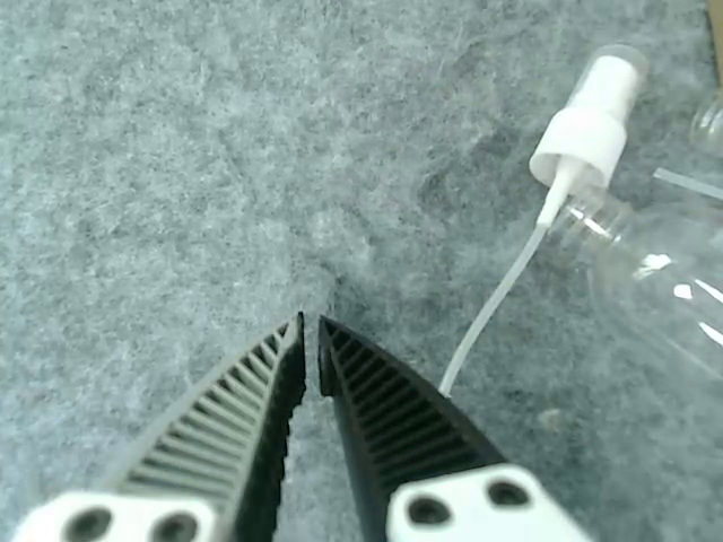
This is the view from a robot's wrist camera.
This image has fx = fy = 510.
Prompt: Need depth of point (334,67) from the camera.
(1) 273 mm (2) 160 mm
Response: (2)

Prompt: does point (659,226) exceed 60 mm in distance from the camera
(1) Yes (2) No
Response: (1)

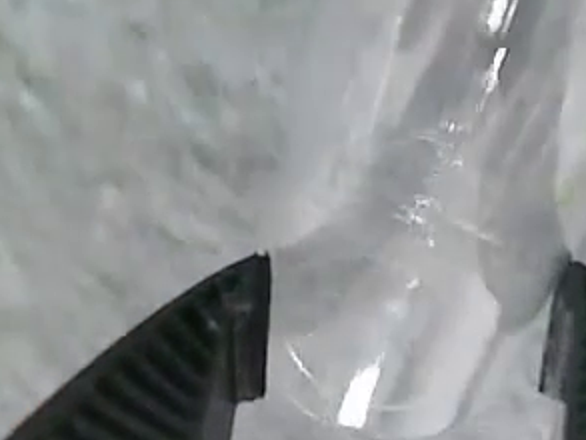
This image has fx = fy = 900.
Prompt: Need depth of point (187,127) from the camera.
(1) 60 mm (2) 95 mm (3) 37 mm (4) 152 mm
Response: (4)

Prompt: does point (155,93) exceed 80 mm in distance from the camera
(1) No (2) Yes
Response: (2)

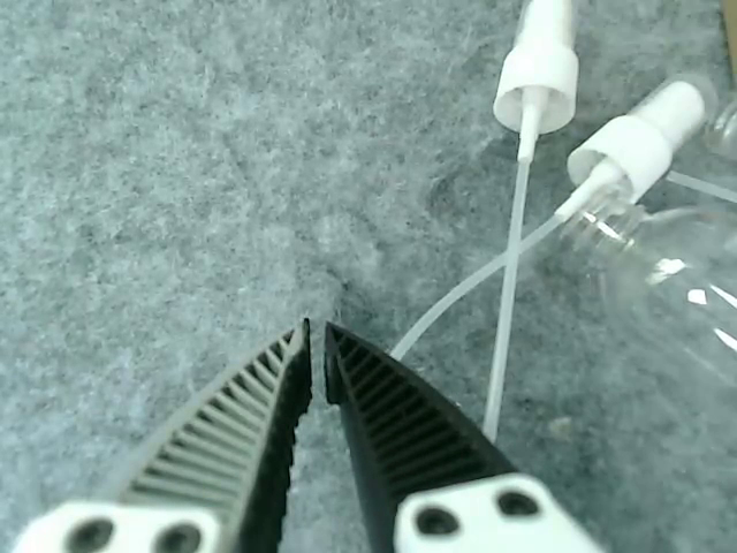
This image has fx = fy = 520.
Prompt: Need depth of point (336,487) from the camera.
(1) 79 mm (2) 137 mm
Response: (2)

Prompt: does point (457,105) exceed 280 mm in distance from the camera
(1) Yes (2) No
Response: (2)

